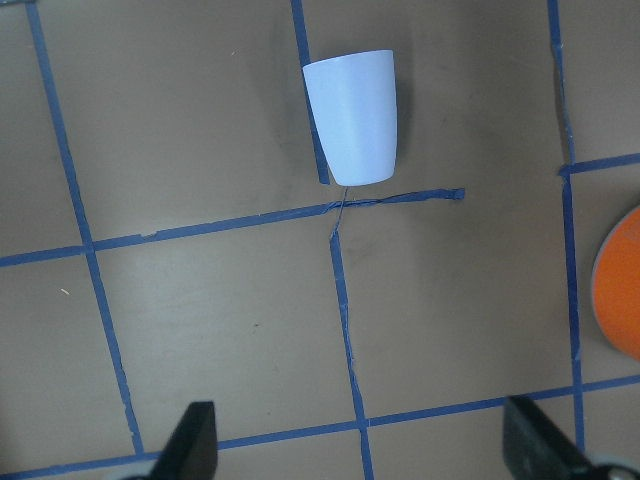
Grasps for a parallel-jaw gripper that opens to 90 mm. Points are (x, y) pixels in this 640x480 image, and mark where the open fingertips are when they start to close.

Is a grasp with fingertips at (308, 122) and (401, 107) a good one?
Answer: Yes

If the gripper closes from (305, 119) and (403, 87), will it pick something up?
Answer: Yes

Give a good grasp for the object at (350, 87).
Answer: [[306, 132], [405, 116]]

